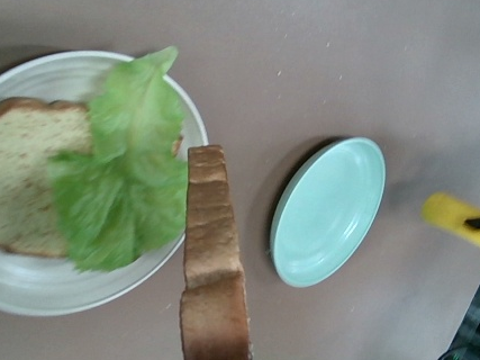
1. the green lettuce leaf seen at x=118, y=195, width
~8.9 centimetres
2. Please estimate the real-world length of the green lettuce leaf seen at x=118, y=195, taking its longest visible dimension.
~14.6 centimetres
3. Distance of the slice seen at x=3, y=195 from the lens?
~28.2 centimetres
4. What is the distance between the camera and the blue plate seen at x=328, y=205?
~57.2 centimetres
